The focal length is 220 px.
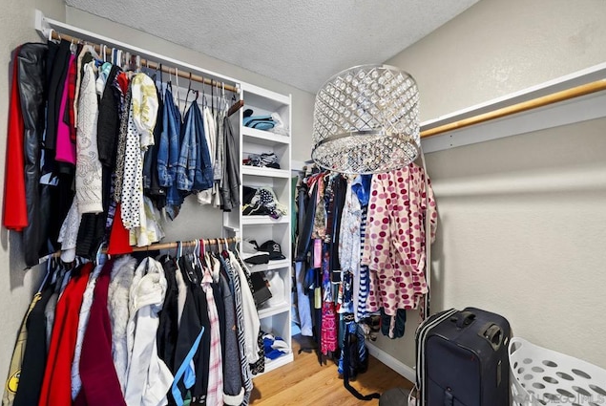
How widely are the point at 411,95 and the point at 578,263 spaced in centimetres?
107

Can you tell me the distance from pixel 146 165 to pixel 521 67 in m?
1.93

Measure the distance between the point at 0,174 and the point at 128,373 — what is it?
0.92 m

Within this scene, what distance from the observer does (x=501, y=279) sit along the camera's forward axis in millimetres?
1157

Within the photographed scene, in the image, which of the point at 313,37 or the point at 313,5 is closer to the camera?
the point at 313,5

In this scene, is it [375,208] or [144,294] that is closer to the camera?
[144,294]

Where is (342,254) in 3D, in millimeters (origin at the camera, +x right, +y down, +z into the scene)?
(255, 336, 1462)

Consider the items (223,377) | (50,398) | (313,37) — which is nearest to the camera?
(50,398)

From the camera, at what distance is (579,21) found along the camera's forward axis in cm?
96

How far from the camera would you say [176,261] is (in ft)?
4.23

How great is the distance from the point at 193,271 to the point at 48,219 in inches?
25.0

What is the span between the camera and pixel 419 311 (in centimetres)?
153

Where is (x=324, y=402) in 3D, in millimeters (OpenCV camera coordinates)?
(133, 1210, 1364)

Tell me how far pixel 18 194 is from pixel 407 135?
1.34 m

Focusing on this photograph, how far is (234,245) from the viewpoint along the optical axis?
155 centimetres

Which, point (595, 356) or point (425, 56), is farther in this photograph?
point (425, 56)

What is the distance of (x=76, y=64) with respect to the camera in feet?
3.30

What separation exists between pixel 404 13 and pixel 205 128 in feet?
4.47

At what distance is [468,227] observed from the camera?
1.29 meters

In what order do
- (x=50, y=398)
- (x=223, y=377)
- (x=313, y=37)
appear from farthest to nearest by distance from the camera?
(x=313, y=37) > (x=223, y=377) > (x=50, y=398)

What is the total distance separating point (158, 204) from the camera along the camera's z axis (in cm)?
123

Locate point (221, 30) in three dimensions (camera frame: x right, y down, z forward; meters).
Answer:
(-0.53, -1.13, 1.46)

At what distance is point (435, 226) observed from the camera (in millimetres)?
1371
